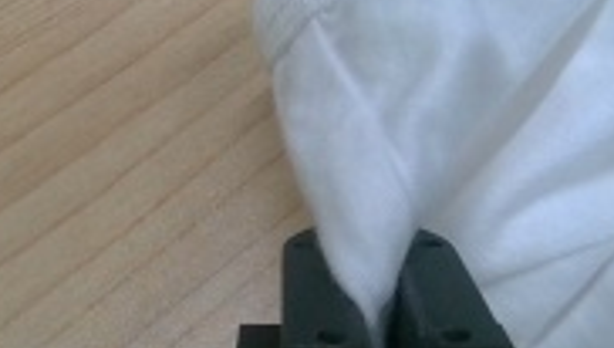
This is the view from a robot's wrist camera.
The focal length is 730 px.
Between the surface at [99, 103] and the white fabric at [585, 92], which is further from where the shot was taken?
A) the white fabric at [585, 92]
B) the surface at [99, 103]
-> B) the surface at [99, 103]
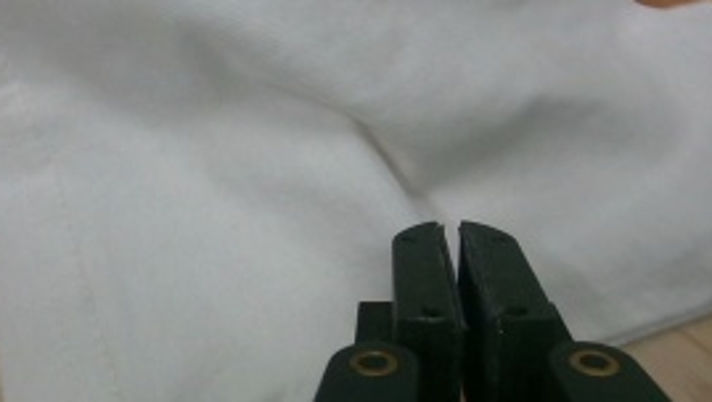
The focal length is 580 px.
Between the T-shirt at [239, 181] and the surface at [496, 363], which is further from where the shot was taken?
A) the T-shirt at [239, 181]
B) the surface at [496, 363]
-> A) the T-shirt at [239, 181]
